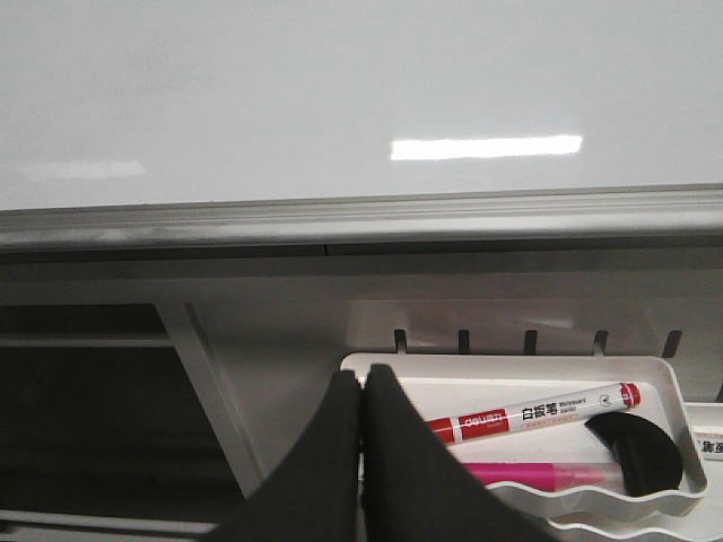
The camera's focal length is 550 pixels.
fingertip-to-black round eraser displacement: Right 15 cm, down 13 cm, forward 15 cm.
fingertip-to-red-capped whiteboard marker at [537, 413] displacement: Right 10 cm, down 13 cm, forward 18 cm.
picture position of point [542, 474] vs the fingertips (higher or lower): Lower.
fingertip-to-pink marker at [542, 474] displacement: Right 10 cm, down 14 cm, forward 14 cm.
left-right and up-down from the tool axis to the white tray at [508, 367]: Right 9 cm, down 12 cm.
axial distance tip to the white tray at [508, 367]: 21 cm.
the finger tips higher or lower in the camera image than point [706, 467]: Higher.
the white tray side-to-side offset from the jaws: Right 9 cm.
